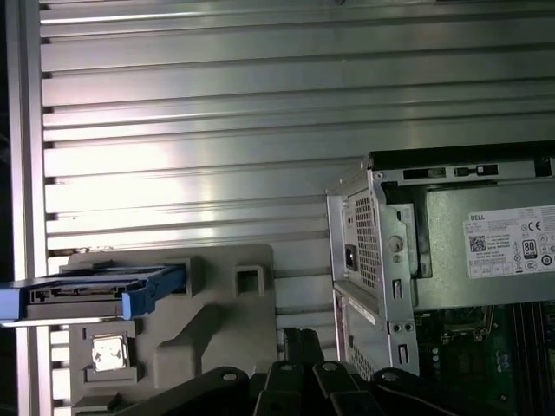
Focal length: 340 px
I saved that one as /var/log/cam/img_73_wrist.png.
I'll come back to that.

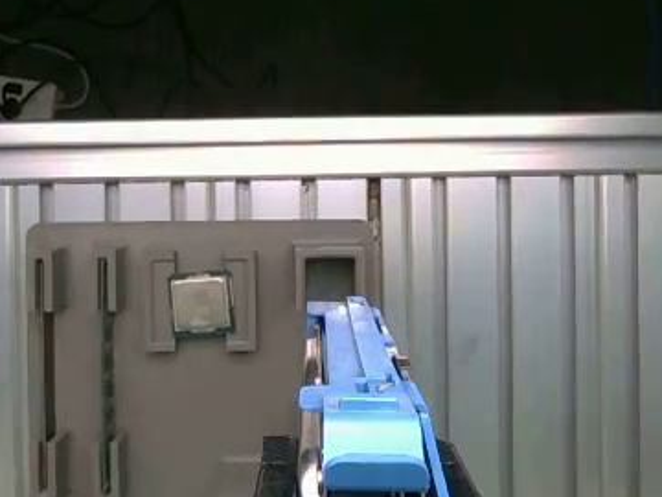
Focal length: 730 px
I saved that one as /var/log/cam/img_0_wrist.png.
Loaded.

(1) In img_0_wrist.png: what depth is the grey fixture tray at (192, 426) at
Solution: 44.5 cm from the camera.
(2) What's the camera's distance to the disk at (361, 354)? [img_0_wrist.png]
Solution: It's roughly 17.4 cm from the lens.
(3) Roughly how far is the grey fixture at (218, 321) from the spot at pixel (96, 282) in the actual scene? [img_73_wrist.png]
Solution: It's about 15.1 cm.
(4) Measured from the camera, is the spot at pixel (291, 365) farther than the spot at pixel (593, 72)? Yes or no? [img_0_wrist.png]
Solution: No
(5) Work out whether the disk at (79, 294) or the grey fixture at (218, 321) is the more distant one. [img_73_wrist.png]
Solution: I think the grey fixture.
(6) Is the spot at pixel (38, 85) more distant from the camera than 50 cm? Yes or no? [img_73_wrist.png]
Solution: No
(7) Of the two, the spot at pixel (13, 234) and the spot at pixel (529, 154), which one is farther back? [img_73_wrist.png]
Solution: The spot at pixel (13, 234) is further.
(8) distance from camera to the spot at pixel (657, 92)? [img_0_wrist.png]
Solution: That's 128.6 cm.
